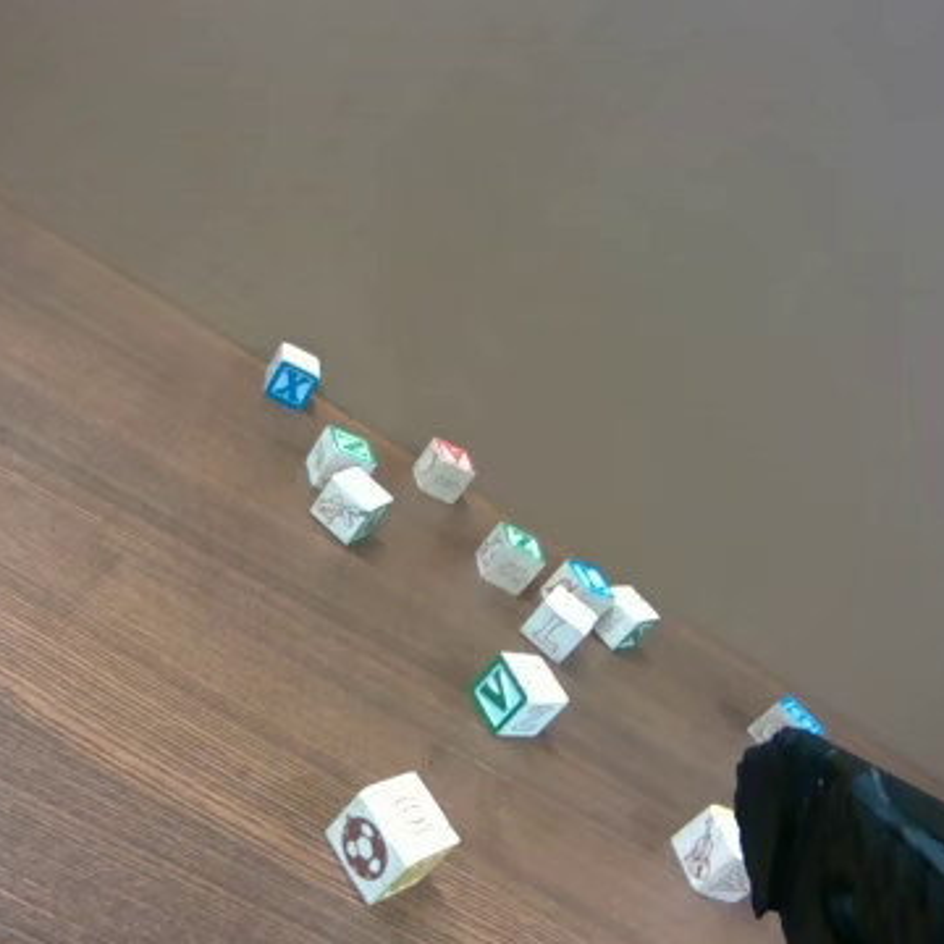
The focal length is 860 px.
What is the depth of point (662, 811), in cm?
44.3
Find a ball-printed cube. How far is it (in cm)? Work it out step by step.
Location: (392, 837)
Endpoints: (344, 866), (436, 805)
Size in the image = √((436 - 344)² + (866 - 805)²) = 110 px
Physical size ≈ 3.9 cm
Depth = focal length × physical size / size in the image = 860 × 3.9 / 110 = 30.5 cm
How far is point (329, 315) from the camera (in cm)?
60.0
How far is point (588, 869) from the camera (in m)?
0.377
